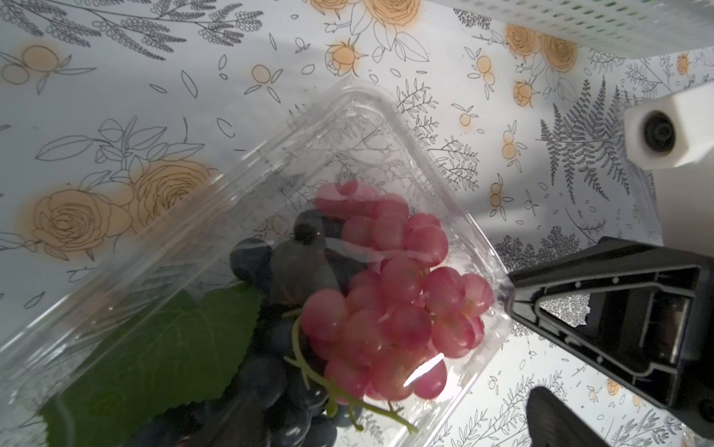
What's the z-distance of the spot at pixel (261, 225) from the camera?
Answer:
17.3 cm
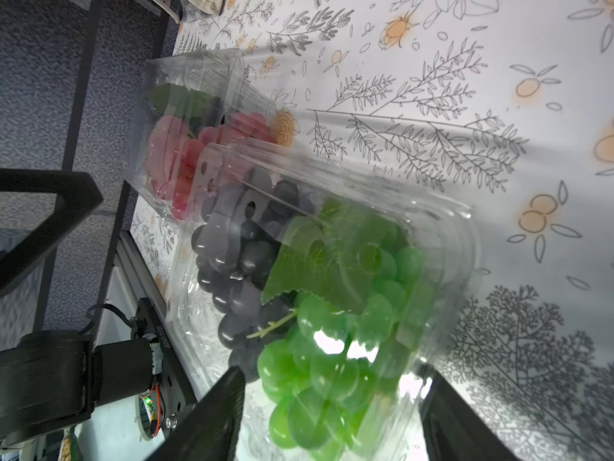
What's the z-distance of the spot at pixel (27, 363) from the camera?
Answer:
25.8 cm
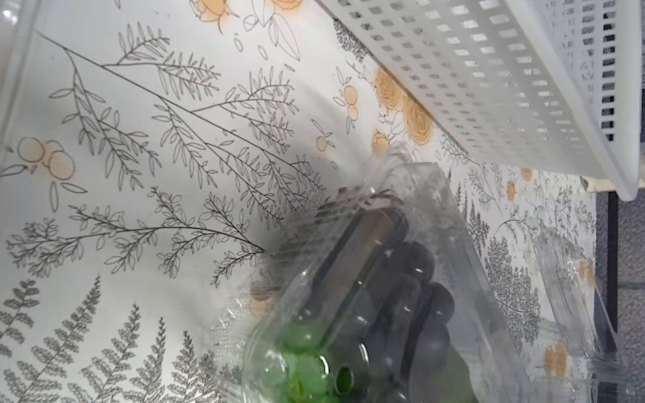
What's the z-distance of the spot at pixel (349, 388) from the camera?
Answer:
16.2 cm
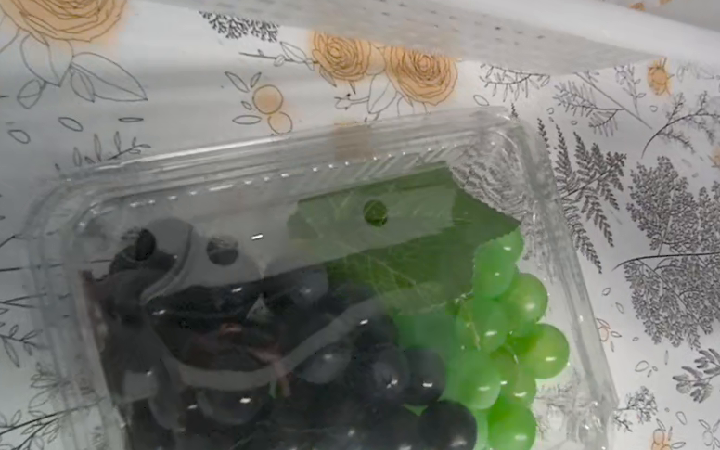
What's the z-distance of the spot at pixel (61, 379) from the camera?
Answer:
21.0 cm
